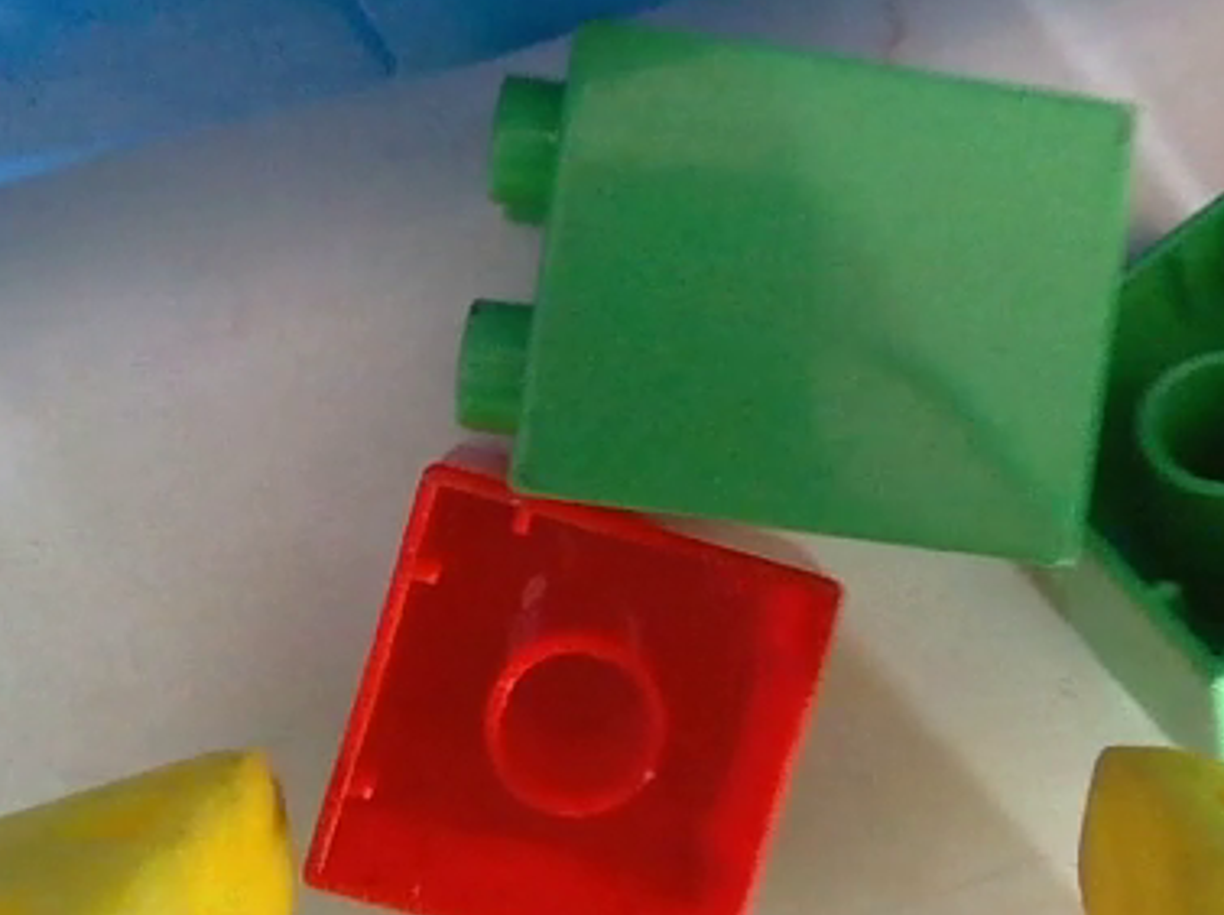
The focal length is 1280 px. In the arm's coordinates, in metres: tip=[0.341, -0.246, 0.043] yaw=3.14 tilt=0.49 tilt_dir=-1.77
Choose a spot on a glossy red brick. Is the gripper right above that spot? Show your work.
Glossy red brick: pixel (573, 725)
Going straight down, the gripper lands at: (685, 816)
Gap right in the image ≈ -0.008 m
Gap up in the image ≈ 0.007 m
Image right, in the arm's axes = (cos(yaw), sin(yaw)) = (cos(3.14), sin(3.14)) = (-1.000, 0.002)
Image up, in the arm's axes = (-sin(yaw), cos(yaw)) = (-0.002, -1.000)
Move = gap right × image right + gap up × image up = -0.008 × (-1.000, 0.002) + 0.007 × (-0.002, -1.000) = (0.008, -0.007) m
Goal = tip + move = (0.341, -0.246) + (0.008, -0.007) = (0.349, -0.253) m
Length of the move = √(0.008² + (-0.007)²) = 0.011 m
Lined up (within 0.02 m)? 0.011 < 0.02, so yes
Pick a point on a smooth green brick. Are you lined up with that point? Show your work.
Smooth green brick: pixel (810, 329)
Going straight down, the gripper lands at: (685, 816)
Gap right in the image ≈ 0.008 m
Gap up in the image ≈ 0.035 m
Image right, in the arm's axes = (cos(yaw), sin(yaw)) = (cos(3.14), sin(3.14)) = (-1.000, 0.002)
Image up, in the arm's axes = (-sin(yaw), cos(yaw)) = (-0.002, -1.000)
Move = gap right × image right + gap up × image up = 0.008 × (-1.000, 0.002) + 0.035 × (-0.002, -1.000) = (-0.008, -0.035) m
Goal = tip + move = (0.341, -0.246) + (-0.008, -0.035) = (0.333, -0.281) m
Length of the move = √((-0.008)² + (-0.035)²) = 0.036 m
Lined up (within 0.02 m)? 0.036 ≥ 0.02, so no
